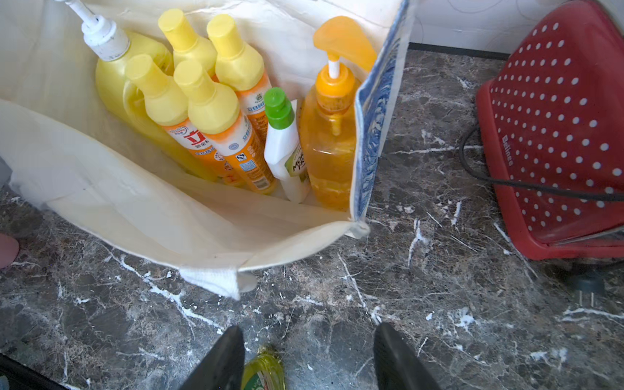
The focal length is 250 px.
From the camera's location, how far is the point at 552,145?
285 mm

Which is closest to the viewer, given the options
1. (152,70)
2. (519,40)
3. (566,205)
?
(152,70)

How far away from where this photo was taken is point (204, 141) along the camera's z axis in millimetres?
305

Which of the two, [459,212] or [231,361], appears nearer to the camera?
[231,361]

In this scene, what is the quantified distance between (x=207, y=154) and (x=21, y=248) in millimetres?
450

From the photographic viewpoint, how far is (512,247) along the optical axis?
0.366 metres

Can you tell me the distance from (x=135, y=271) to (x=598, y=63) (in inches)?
25.53

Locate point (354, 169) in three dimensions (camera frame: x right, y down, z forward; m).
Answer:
(0.024, -0.014, 0.139)

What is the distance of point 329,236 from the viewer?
142 millimetres

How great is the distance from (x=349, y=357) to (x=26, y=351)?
1.715ft

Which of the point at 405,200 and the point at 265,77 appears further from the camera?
the point at 405,200

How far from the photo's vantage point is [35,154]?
19.3 cm

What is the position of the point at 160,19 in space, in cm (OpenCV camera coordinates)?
(-14.9, -16.1, 24.1)

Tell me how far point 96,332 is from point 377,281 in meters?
0.456

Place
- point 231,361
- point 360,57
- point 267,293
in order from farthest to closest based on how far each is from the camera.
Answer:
point 267,293, point 360,57, point 231,361

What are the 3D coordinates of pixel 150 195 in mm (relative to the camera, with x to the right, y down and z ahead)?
(-148, 1, 222)

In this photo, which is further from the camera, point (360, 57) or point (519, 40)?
point (519, 40)

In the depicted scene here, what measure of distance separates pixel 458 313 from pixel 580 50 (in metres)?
0.314

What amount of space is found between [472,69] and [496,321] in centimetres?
40.7

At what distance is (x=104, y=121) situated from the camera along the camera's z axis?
297 millimetres

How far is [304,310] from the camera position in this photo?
1.207ft

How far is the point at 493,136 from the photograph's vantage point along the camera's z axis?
387 mm

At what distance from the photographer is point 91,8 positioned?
255mm
